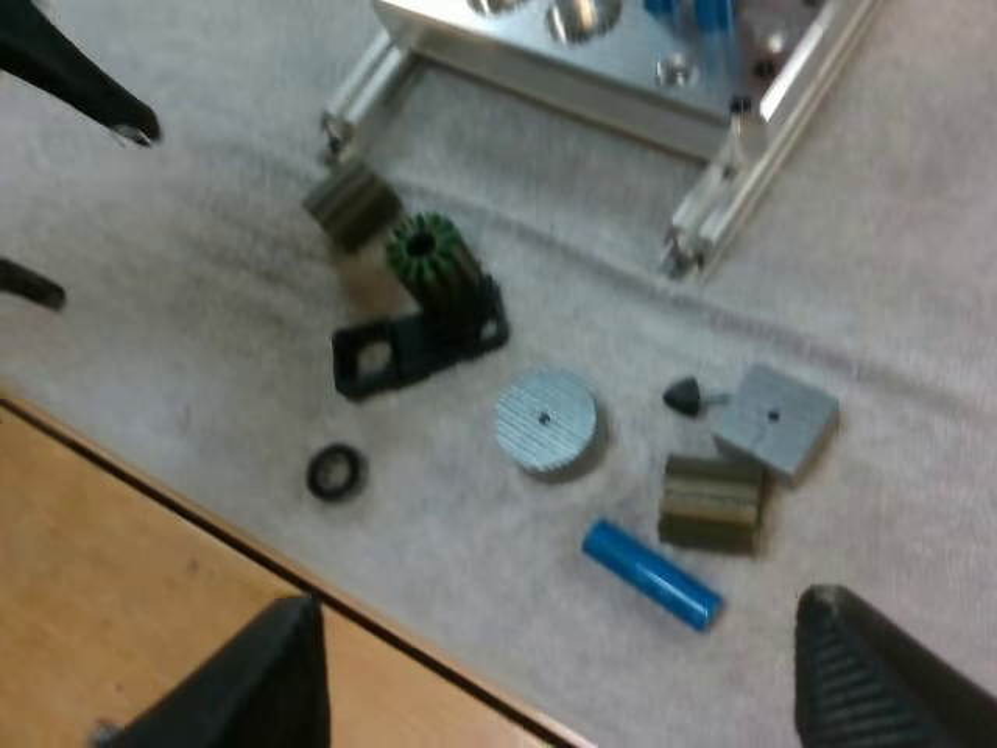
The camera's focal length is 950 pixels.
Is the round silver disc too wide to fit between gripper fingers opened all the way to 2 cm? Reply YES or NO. YES
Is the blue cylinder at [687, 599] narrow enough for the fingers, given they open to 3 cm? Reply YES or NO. YES
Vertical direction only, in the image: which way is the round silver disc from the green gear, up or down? down
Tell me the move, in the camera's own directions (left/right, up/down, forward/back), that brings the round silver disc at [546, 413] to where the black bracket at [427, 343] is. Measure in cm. left by 6 / up by 3 / forward by 5
